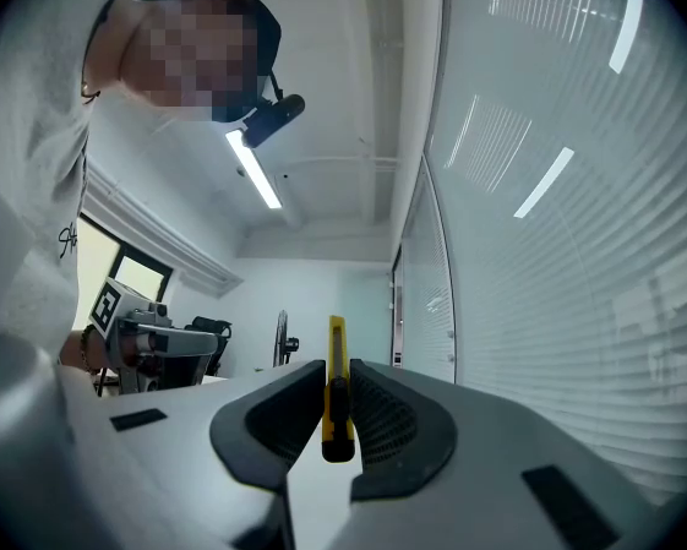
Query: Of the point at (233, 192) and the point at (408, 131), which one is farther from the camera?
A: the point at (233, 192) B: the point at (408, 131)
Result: A
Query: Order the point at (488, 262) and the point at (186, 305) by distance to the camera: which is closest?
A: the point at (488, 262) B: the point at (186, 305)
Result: A
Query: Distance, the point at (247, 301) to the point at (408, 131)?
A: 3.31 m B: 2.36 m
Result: A
